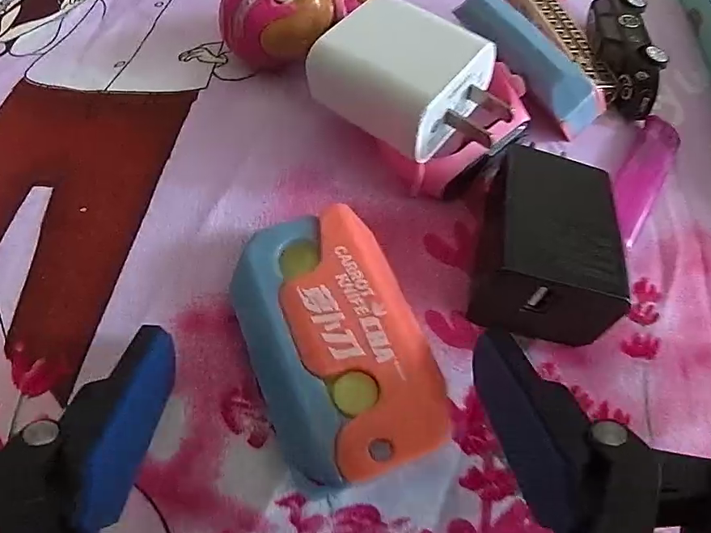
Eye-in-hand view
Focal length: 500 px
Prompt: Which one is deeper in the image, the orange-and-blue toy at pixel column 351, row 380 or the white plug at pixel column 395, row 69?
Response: That would be the white plug.

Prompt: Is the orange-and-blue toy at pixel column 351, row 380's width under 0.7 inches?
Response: no

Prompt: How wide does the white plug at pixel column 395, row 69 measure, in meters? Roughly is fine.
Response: About 0.05 meters across.

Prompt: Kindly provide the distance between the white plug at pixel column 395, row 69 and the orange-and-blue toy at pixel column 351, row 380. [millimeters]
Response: Estimated: 82 millimeters.

